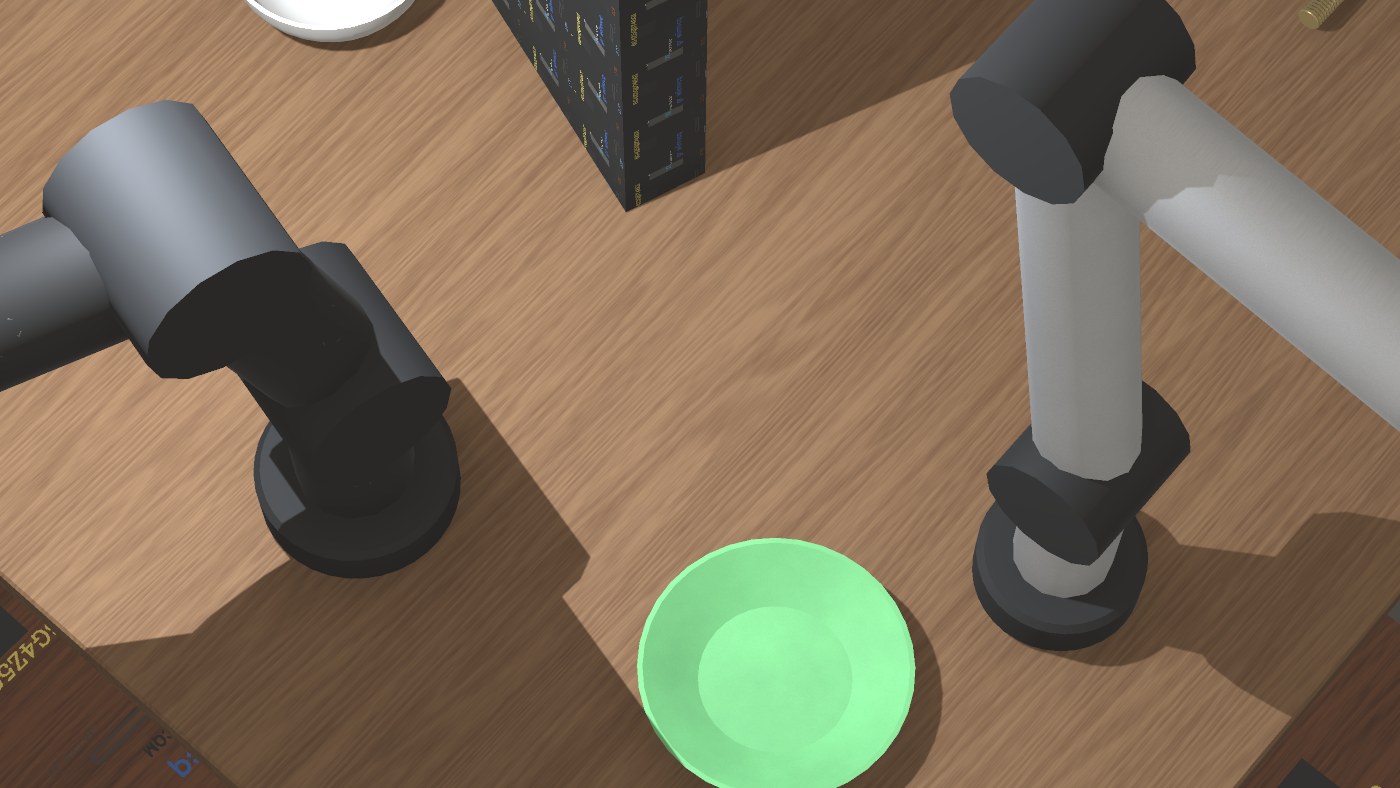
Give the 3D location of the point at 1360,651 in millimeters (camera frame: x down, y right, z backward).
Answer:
(208, 534, -2534)

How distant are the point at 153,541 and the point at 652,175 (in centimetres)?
36.3

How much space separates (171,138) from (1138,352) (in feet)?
1.566

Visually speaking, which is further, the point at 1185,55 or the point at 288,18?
the point at 288,18

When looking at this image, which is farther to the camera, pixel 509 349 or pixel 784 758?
pixel 509 349

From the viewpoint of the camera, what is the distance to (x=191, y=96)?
1919mm

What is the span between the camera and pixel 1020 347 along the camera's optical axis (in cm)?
185.0

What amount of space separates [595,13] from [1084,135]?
0.470m

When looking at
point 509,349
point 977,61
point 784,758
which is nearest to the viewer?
point 977,61

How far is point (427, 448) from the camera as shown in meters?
1.781

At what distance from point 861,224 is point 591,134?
171 millimetres

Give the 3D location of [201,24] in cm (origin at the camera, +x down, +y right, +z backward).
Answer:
(-22.9, -30.9, -194.1)

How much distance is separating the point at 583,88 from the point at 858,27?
0.667 ft

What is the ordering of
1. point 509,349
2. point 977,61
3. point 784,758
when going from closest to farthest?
1. point 977,61
2. point 784,758
3. point 509,349

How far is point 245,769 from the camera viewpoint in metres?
1.736

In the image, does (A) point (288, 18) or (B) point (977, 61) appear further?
(A) point (288, 18)

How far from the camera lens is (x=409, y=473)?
1.764 m

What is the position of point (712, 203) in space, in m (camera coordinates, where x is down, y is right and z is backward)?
(-0.115, 0.008, -1.889)

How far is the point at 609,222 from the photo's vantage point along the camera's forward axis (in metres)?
1.883

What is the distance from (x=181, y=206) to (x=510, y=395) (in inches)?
17.48

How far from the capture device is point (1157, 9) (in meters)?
1.342

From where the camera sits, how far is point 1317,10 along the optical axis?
6.323 feet

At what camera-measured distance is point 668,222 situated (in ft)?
6.180
